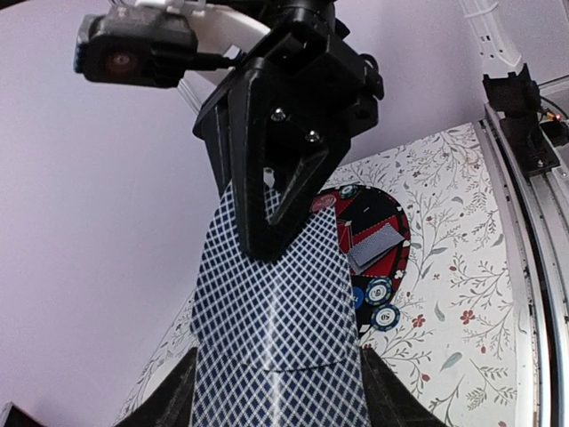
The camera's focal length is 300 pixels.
1. Is the distance from the camera to point 288,237 smaller than the distance from the camera to point 315,321? (Y/N)
N.
2. Estimate how far point 234,76 lies from point 200,373 in the physical scene. No need to be exact. Write numbers in words.
Five inches.
3. Is point 200,373 nearer the camera than point 134,82, or is it the reverse?
Point 200,373.
4. Point 198,217: more than 22 inches from the lens or not? (Y/N)
Y.
5. Is point 234,76 less than 10 inches out from the lens? (Y/N)
Y.
6. I want to know how far point 198,217 is from point 134,82. No need to be exact. Write numbers in words.
Twenty-nine inches.
